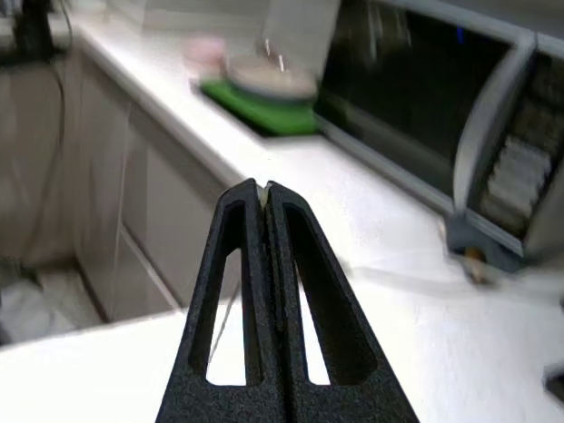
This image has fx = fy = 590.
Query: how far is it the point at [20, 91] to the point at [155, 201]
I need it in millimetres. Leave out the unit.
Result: 597
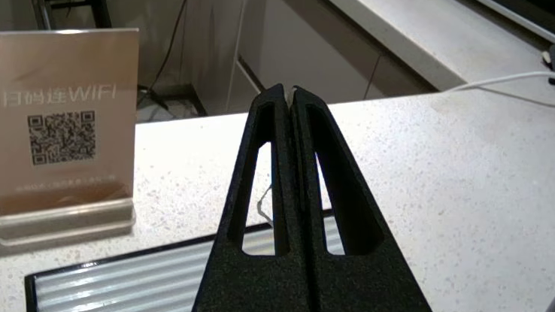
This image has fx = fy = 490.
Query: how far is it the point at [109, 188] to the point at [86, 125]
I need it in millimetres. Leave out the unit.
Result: 64
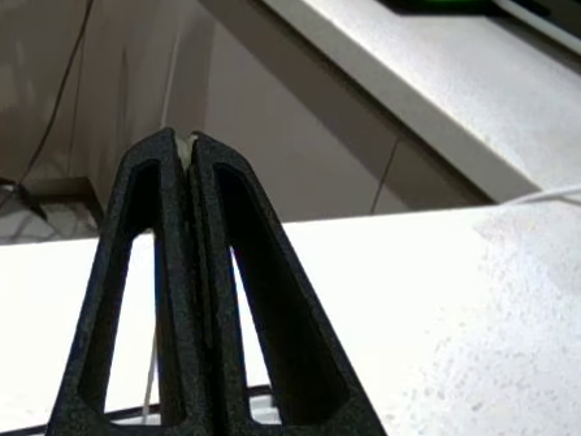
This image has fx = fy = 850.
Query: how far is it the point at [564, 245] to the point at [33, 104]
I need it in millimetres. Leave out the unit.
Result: 1402
